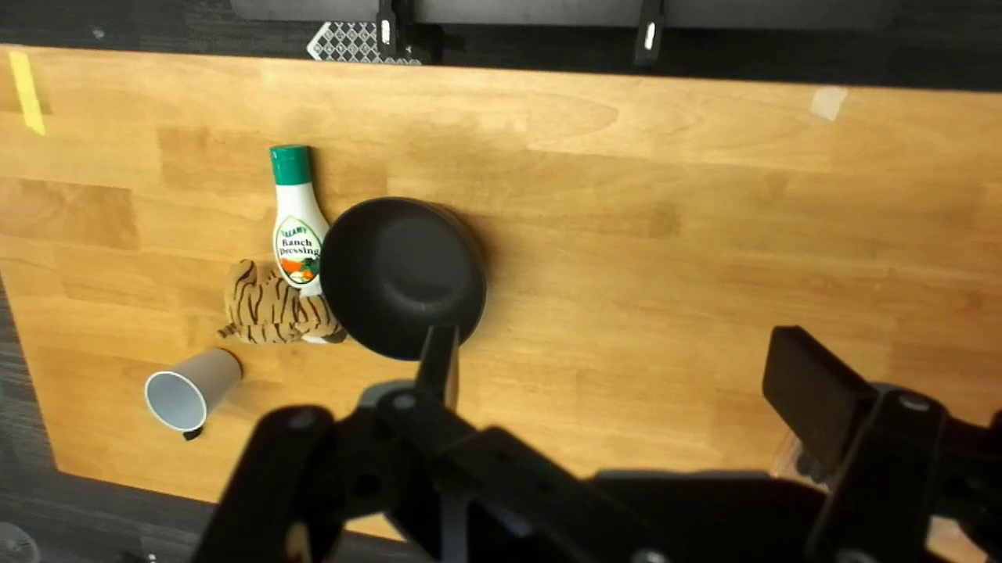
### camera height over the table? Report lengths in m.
0.559 m.

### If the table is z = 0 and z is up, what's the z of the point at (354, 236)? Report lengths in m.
0.034 m.

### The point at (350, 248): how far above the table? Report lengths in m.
0.034 m.

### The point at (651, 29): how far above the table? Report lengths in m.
0.034 m.

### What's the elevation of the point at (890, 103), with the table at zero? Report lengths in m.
0.000 m.

